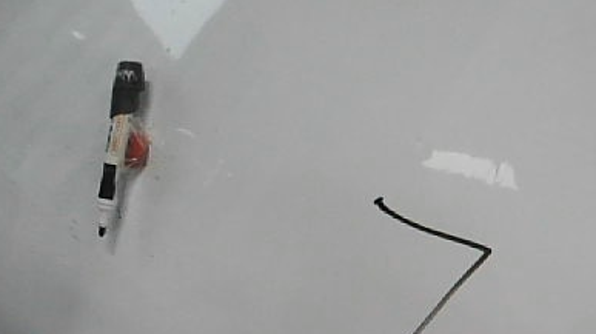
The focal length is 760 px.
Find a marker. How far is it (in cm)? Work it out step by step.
Position in the image: (128, 83)
Edges: (98, 213), (134, 62)
Size in the image = √((134 - 98)² + (213 - 62)²) = 155 px
Actual size ≈ 12.5 cm
Depth = focal length × actual size / size in the image = 760 × 12.5 / 155 = 61.3 cm
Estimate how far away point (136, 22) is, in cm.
63.5
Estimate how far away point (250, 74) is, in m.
0.56
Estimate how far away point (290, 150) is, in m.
0.53
